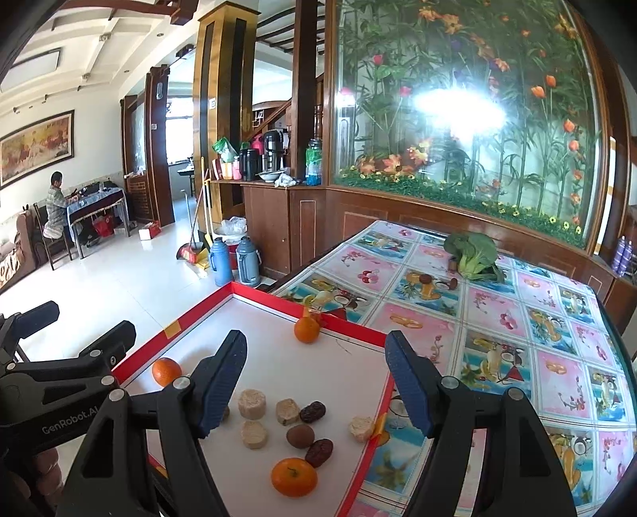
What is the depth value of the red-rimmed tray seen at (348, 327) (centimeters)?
30.2cm.

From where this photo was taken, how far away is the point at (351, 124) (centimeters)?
131.2cm.

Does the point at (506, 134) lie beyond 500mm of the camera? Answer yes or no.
Yes.

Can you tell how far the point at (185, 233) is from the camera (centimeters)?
274.7cm.

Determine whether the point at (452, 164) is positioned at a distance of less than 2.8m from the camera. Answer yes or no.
Yes.

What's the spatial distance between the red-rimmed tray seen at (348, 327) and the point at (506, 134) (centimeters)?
140.0cm.

